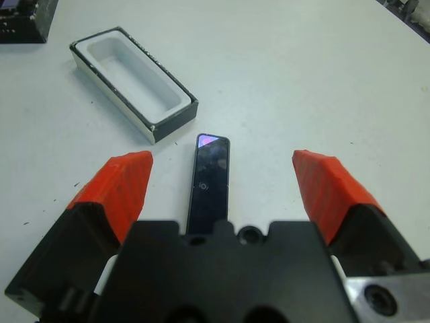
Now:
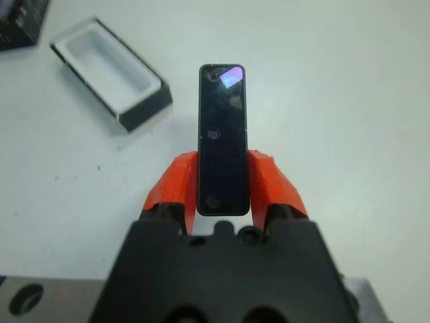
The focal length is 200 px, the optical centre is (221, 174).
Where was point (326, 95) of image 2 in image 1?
[323, 123]
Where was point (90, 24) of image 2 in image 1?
[111, 31]
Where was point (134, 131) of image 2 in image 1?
[159, 142]
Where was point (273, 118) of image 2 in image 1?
[283, 139]
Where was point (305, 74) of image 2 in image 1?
[306, 104]
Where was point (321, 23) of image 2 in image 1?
[314, 62]
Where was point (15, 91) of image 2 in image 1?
[19, 88]
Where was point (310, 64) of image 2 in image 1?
[309, 96]
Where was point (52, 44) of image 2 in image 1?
[72, 45]
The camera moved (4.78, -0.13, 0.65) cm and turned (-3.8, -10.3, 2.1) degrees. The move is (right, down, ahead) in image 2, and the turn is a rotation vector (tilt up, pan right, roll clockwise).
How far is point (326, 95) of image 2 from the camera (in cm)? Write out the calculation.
Match in image 1: (323, 123)
Lens distortion: small
Corrected for the turn = (323, 123) rotated by (3.8, 10.3, -2.1) degrees = (374, 96)
Disparity in x = 374 - 326 = 48 px
Pixels from centre = 374 - 221 = 153 px
Depth = (focal length · move right - pixels from centre · move ahead) / disparity = (200 · 4.78 - 153 · 0.65) / 48 = (956 - 99.45) / 48 = 856.55 / 48 = 17.8 cm
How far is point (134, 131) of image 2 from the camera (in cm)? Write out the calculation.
Match in image 1: (159, 142)
Lens distortion: small
Corrected for the turn = (159, 142) rotated by (3.8, 10.3, -2.1) degrees = (195, 131)
Disparity in x = 195 - 134 = 61 px
Pixels from centre = 195 - 221 = -26 px
Depth = (focal length · move right - pixels from centre · move ahead) / disparity = (200 · 4.78 - (-26) · 0.65) / 61 = (956 - (-16.9)) / 61 = 972.9 / 61 = 15.9 cm
